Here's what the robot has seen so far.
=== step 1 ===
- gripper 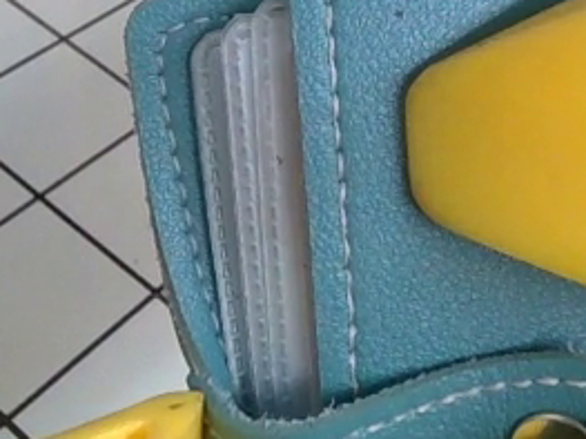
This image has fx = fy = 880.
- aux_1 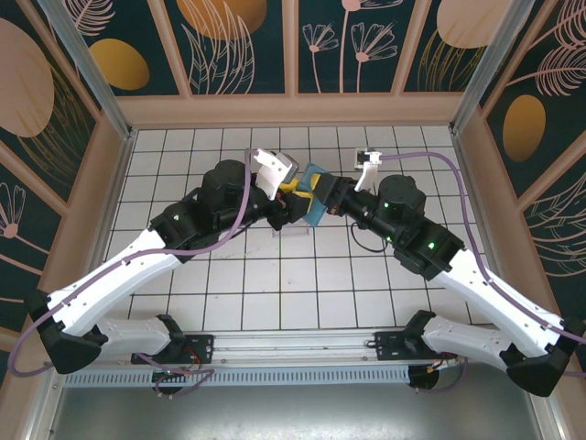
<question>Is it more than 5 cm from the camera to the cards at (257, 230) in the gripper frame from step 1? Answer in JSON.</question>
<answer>{"answer": true}</answer>
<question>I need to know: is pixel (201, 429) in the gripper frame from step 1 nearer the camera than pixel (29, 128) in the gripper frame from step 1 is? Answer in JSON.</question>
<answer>{"answer": true}</answer>
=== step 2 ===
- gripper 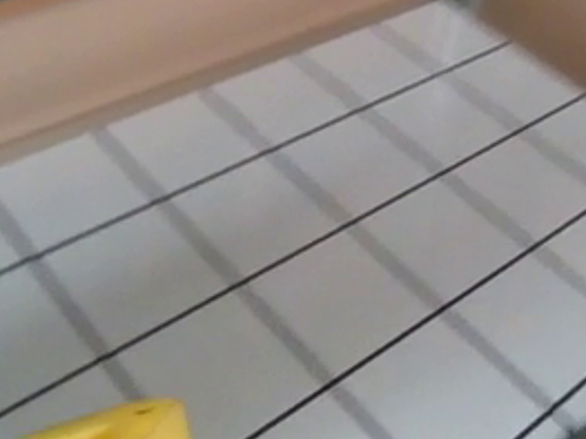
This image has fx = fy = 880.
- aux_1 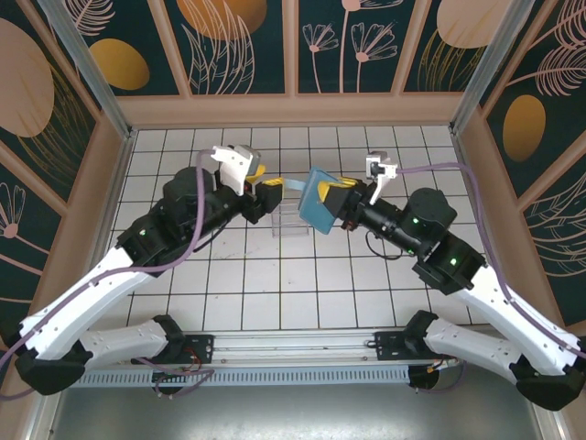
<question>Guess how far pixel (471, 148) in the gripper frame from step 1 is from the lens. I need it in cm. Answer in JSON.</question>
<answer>{"answer_cm": 8.2}</answer>
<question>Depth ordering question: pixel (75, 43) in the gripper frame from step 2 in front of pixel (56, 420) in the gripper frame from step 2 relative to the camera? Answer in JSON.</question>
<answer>{"answer": false}</answer>
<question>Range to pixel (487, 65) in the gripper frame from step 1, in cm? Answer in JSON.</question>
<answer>{"answer_cm": 7.9}</answer>
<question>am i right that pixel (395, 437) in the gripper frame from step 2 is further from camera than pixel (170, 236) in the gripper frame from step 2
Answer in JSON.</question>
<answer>{"answer": false}</answer>
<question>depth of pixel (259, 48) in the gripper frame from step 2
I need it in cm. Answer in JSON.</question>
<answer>{"answer_cm": 83.5}</answer>
